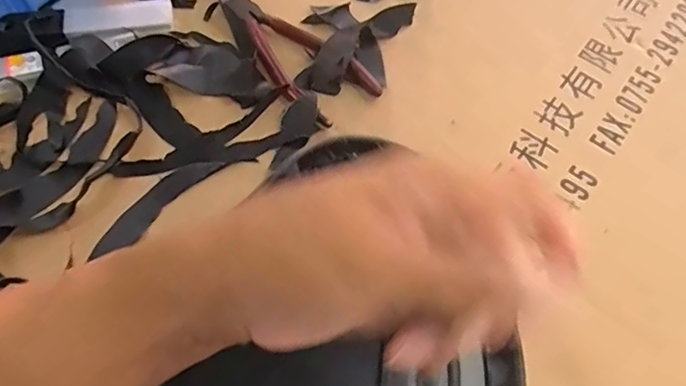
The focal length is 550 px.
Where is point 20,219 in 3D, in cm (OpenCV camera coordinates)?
(-20.1, 1.7, 33.5)

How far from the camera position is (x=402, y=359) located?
18.1 centimetres

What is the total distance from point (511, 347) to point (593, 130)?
0.203 m

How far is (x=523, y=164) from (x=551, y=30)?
0.138 meters

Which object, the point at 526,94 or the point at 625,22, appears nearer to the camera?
the point at 526,94

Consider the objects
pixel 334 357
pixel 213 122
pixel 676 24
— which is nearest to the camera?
pixel 334 357

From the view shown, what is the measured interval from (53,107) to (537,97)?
1.151ft

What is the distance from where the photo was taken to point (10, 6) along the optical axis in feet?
1.347

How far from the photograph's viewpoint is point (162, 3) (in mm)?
418

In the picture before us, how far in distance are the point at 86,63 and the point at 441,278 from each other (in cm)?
31.0

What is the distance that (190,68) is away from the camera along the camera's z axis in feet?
1.292

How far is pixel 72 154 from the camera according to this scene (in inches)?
14.20

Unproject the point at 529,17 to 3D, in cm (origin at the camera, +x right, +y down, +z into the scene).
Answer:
(15.4, -14.6, 45.9)

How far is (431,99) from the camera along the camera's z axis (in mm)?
409

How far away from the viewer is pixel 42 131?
369 millimetres

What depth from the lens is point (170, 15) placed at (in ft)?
1.375

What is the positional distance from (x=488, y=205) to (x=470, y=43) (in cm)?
30.0

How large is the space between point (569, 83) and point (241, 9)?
0.844 feet

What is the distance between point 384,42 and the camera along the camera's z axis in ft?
1.394

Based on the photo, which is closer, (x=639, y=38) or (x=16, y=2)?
(x=16, y=2)

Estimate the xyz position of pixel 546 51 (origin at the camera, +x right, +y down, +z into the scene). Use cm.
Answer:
(16.0, -11.2, 44.0)

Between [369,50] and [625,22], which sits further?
[625,22]

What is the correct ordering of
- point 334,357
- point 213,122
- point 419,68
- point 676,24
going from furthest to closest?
1. point 676,24
2. point 419,68
3. point 213,122
4. point 334,357
